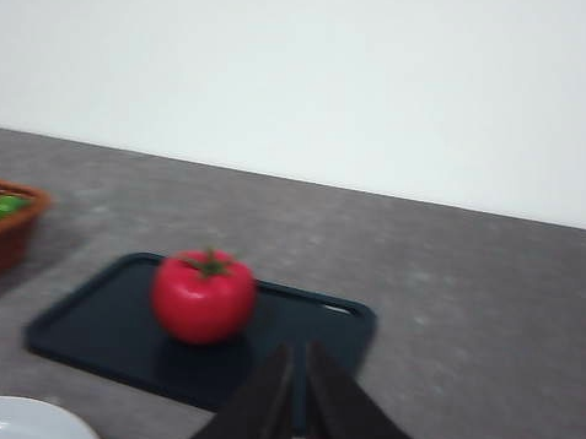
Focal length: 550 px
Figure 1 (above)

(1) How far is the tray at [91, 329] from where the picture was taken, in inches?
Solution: 18.4
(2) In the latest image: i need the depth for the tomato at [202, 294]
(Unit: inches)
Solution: 16.6
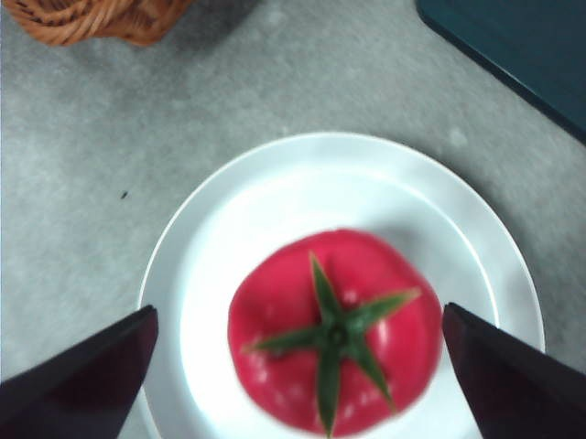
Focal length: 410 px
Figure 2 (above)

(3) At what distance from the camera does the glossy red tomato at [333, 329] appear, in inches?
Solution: 5.5
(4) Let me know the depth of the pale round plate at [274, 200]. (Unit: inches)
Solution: 8.5
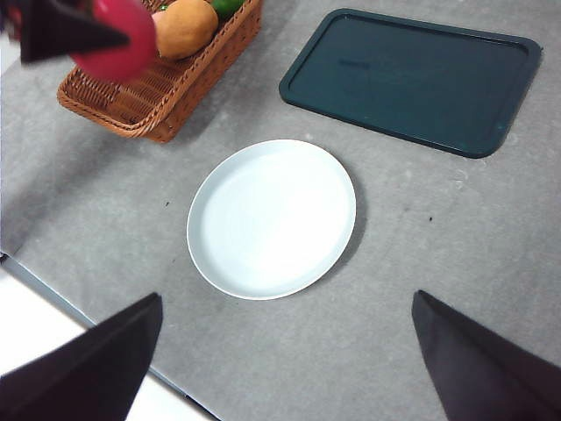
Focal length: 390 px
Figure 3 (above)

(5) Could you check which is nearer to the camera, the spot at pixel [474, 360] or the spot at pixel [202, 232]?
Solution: spot at pixel [474, 360]
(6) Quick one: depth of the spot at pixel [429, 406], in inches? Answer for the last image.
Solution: 12.5
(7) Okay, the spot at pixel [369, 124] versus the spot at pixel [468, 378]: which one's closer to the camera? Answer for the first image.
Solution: spot at pixel [468, 378]
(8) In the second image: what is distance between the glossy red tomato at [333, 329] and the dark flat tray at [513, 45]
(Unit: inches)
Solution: 6.4
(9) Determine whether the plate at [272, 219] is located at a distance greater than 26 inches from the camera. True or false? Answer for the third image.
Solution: False
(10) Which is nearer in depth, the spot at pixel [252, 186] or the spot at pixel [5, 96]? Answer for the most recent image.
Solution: spot at pixel [252, 186]
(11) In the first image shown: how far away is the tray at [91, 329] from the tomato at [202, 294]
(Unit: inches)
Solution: 4.5
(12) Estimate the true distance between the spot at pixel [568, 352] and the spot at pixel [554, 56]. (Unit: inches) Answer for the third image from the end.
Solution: 13.5
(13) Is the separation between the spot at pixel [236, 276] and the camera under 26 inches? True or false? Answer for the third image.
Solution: True
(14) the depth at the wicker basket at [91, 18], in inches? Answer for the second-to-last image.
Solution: 7.8
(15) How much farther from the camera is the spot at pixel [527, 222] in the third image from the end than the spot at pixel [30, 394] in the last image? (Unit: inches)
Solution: 25.0
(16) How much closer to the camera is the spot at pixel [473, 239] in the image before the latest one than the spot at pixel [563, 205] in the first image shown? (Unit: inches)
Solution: 20.0
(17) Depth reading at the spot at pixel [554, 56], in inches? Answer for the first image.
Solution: 24.8
